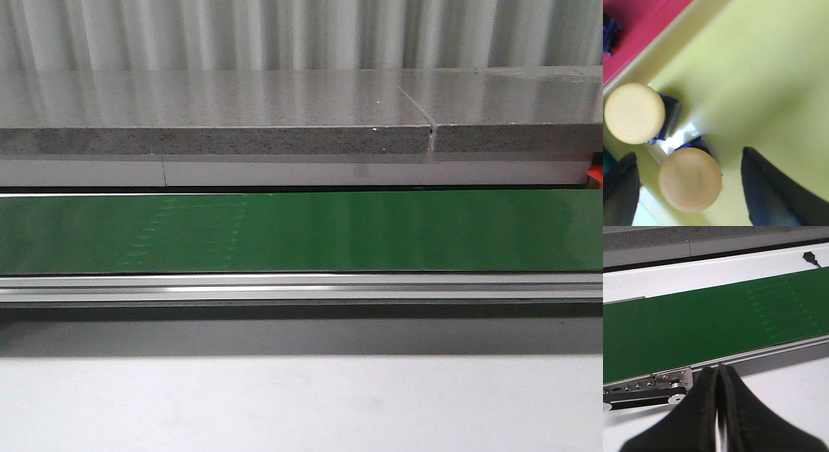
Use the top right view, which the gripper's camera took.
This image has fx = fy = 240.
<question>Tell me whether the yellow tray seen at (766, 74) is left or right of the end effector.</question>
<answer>right</answer>
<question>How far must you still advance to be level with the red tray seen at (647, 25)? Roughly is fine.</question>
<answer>approximately 4 in</answer>
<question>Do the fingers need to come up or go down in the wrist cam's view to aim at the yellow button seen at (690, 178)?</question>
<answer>down</answer>
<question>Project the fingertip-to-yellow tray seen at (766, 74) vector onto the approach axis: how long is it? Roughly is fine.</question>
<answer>approximately 4 in</answer>
